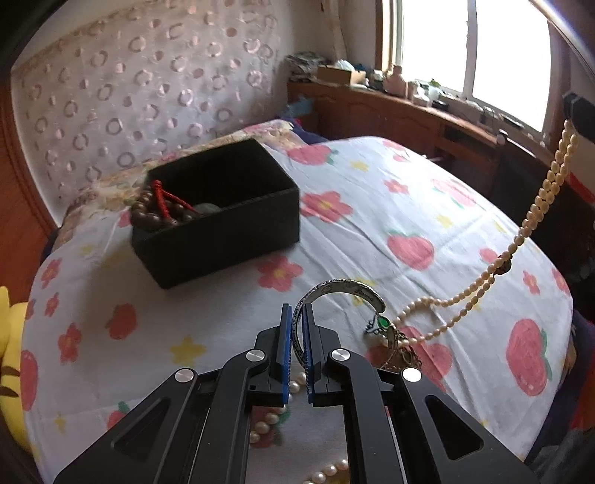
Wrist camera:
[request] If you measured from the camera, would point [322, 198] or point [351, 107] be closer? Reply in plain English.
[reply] That would be point [322, 198].
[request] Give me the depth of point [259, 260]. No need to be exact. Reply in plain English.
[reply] 189 millimeters or so.
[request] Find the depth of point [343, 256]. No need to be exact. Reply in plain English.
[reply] About 190 millimeters from the camera.
